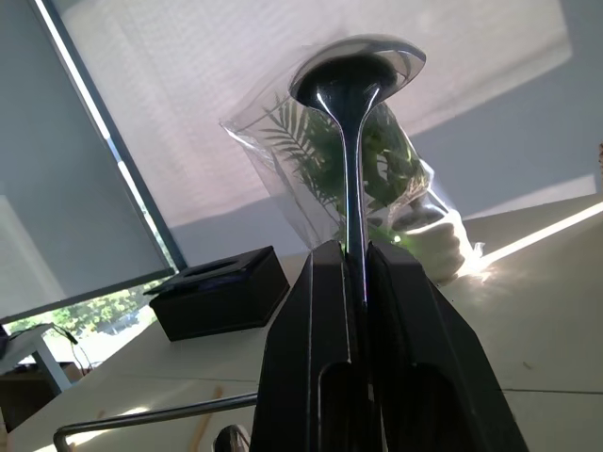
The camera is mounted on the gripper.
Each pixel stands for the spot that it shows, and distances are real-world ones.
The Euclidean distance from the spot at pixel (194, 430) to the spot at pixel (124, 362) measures 0.331 m.
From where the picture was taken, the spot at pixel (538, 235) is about 0.474 m away.
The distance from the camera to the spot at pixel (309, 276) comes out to 0.078 m.
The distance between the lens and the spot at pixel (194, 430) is 0.383 m.
